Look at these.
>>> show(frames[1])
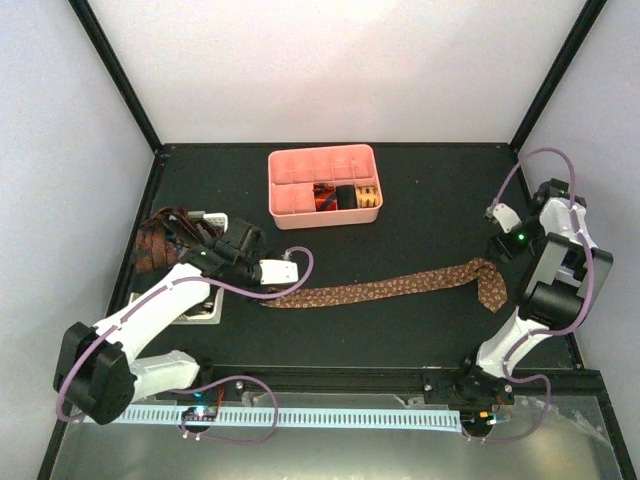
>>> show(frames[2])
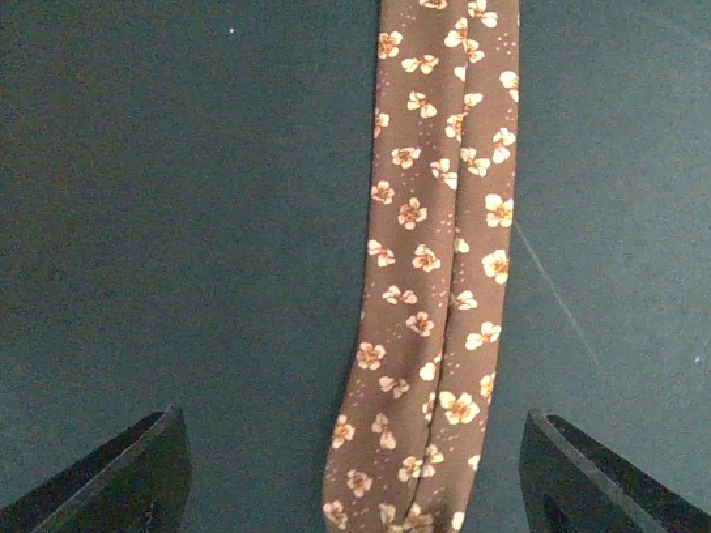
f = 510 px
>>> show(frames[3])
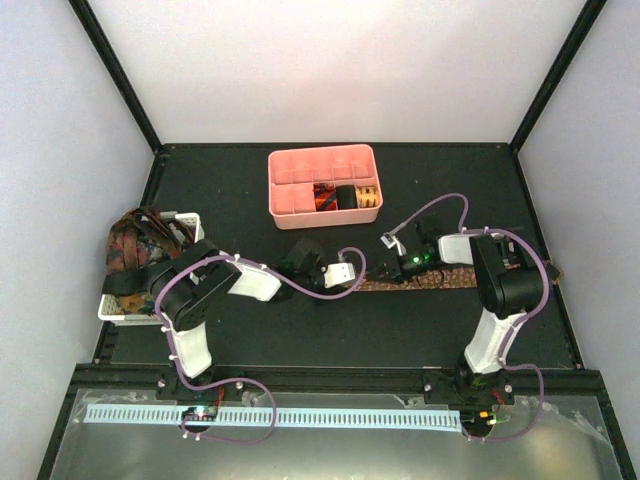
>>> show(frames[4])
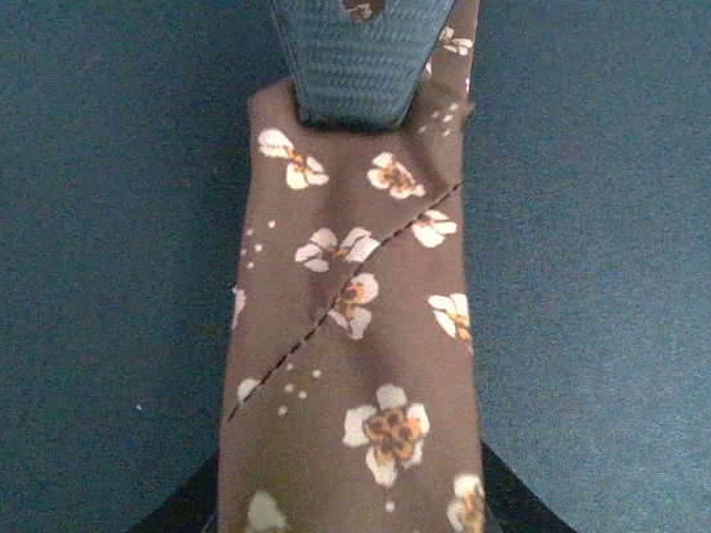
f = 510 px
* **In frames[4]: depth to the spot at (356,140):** 8 cm
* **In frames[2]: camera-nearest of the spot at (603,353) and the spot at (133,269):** the spot at (603,353)
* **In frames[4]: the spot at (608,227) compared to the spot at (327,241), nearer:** the spot at (327,241)
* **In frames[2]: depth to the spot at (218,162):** 21 cm
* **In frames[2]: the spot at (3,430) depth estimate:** 23 cm
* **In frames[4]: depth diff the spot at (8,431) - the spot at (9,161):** -3 cm
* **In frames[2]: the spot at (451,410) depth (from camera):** 18 cm
